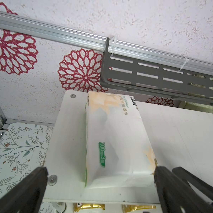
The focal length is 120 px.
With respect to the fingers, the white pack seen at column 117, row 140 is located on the right.
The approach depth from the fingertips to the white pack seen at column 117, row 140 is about 5 cm.
